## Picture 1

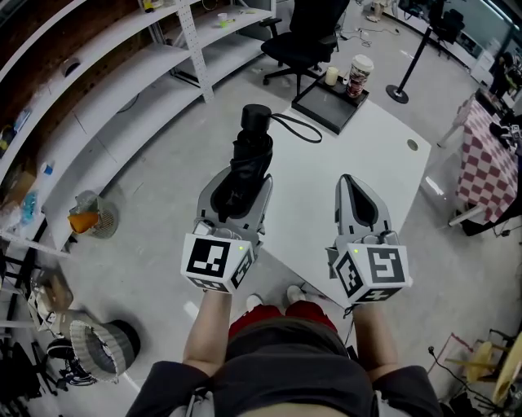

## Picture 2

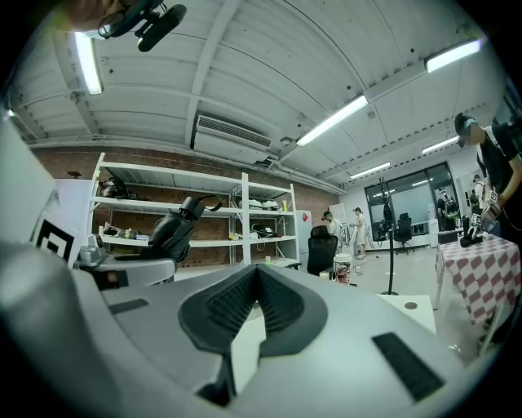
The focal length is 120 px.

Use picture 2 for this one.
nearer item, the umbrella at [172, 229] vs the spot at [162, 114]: the umbrella at [172, 229]
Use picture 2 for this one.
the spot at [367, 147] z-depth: 2.29 m
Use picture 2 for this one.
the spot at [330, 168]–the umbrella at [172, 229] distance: 4.25 m
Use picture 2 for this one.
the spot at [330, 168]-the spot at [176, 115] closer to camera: the spot at [176, 115]
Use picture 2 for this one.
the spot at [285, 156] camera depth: 2.51 m
